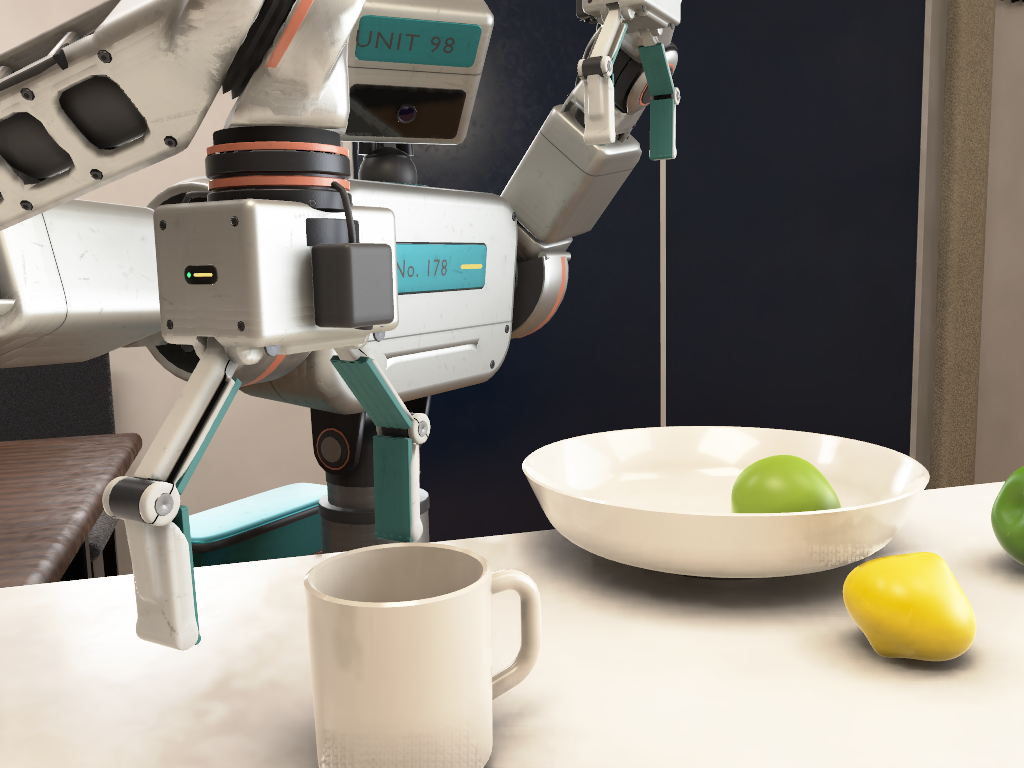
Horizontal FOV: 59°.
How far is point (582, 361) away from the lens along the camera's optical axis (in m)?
3.059

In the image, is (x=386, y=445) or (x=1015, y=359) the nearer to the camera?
(x=386, y=445)

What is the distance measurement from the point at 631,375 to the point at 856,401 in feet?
2.973

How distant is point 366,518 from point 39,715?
0.619 m

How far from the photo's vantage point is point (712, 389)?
320.4 cm

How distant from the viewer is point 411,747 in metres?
0.409

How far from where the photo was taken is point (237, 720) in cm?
49.5

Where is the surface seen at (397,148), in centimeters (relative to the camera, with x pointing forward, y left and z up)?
(111.3, 14.0, 28.7)

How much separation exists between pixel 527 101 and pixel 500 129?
127mm

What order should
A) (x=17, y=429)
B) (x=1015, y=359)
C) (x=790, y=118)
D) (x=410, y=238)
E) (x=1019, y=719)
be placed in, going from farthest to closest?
(x=1015, y=359)
(x=790, y=118)
(x=17, y=429)
(x=410, y=238)
(x=1019, y=719)

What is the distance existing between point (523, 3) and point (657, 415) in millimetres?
1414

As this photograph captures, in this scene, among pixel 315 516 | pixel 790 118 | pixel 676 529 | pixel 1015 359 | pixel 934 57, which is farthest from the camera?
pixel 1015 359

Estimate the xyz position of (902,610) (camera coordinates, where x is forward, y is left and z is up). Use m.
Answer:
(0.524, -0.224, -0.130)

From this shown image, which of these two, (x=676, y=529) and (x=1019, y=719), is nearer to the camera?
(x=1019, y=719)

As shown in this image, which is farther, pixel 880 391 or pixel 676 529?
pixel 880 391

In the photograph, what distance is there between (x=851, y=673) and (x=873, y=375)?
3.069 metres

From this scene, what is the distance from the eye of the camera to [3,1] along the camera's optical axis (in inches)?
99.96

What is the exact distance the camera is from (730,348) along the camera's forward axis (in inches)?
126.10

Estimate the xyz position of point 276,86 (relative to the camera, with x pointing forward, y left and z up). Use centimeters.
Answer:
(38.1, 9.8, 12.4)

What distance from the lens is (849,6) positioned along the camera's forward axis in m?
3.166

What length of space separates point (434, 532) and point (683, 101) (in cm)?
165.1

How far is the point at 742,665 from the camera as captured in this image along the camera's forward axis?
0.547 meters

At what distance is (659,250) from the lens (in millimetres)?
3085
